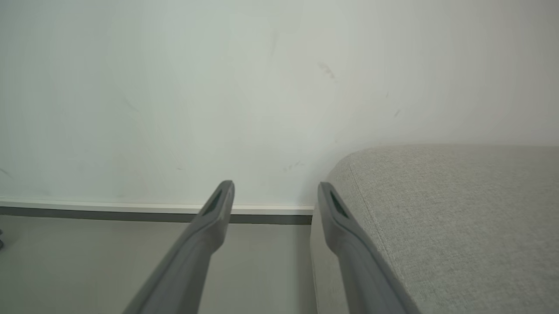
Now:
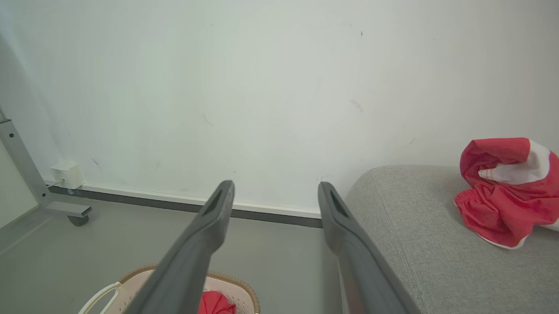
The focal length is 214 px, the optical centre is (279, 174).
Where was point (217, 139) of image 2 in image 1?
[148, 129]
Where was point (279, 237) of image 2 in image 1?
[246, 242]
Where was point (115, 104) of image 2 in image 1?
[6, 94]
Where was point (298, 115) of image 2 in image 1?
[250, 89]
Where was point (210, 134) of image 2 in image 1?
[137, 123]
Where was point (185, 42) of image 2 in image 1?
out of view
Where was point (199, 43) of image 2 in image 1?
out of view
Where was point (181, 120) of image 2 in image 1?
[95, 107]
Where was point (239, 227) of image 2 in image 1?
hidden
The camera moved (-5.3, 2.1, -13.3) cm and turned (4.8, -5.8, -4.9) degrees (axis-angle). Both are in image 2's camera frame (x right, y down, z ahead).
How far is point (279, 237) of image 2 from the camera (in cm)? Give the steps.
Match in image 1: (246, 242)
Lens distortion: small
Corrected for the turn = (246, 242) rotated by (-4.8, 5.8, 4.9) degrees = (261, 259)
Parallax in y = 259 - 237 = 22 px
Pixels from centre = 259 - 174 = 85 px
Depth = (focal length * move down - pixels from centre * move ahead) / parallax = (214 * 2.1 - 85 * (-13.3)) / 22 = (449.4 - (-1130.5)) / 22 = 1579.9 / 22 = 71.8 cm
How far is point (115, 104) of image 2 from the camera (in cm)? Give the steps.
Match in image 1: (6, 94)
Lens distortion: too large to triangulate
Depth by eye ~ 65.4 cm
